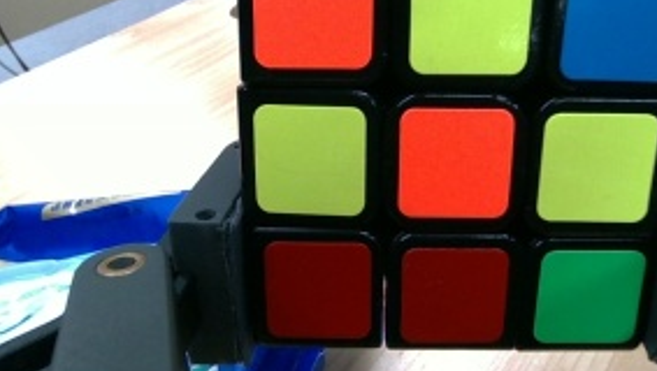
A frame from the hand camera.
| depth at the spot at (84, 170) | 0.31 m. |
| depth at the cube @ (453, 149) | 0.07 m. |
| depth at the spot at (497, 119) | 0.07 m. |
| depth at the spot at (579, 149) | 0.07 m. |
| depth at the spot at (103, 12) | 1.49 m. |
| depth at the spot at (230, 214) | 0.08 m. |
